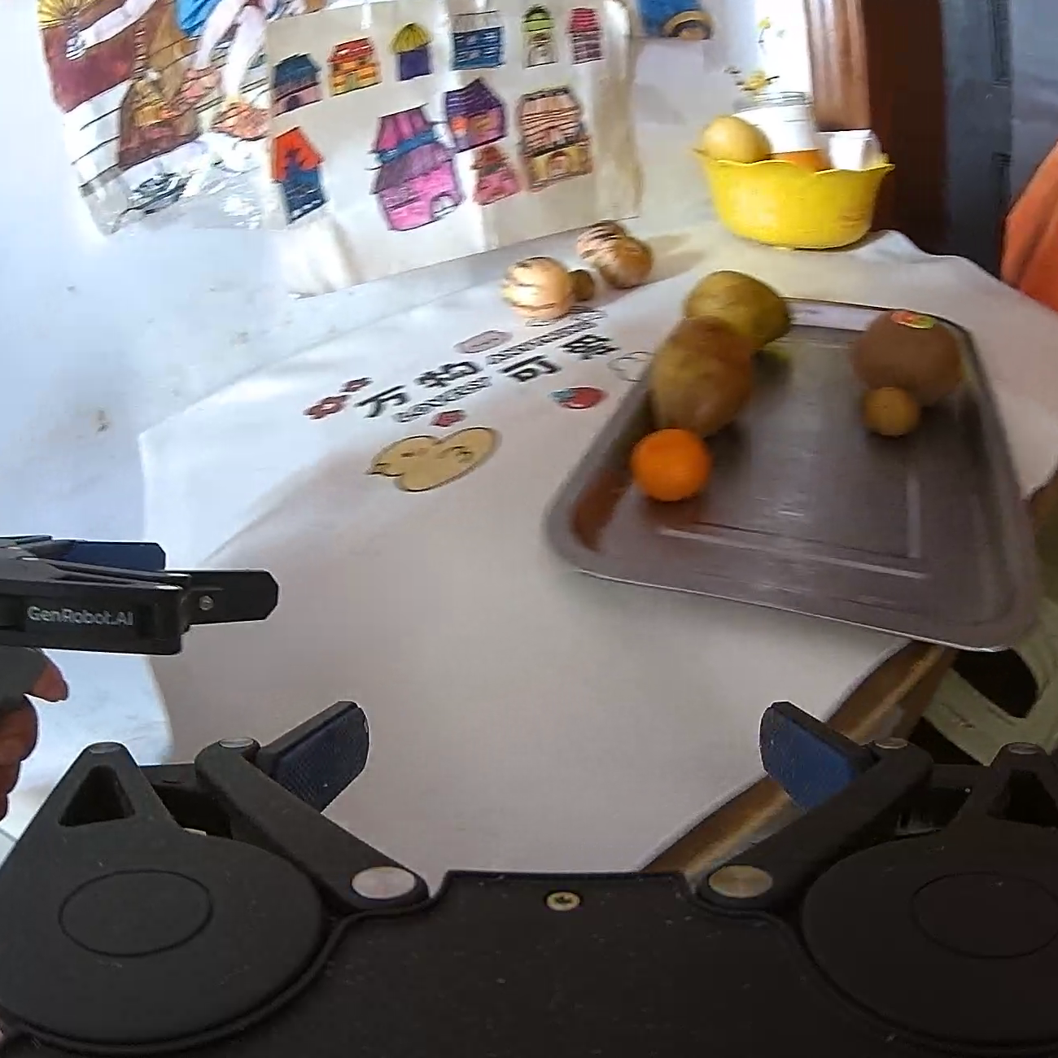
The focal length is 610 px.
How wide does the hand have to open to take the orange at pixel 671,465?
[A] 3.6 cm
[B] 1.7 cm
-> A
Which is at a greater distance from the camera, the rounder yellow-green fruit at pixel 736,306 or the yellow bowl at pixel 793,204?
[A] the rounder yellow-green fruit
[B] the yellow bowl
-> B
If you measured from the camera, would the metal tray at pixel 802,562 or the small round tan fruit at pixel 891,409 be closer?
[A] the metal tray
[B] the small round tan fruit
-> A
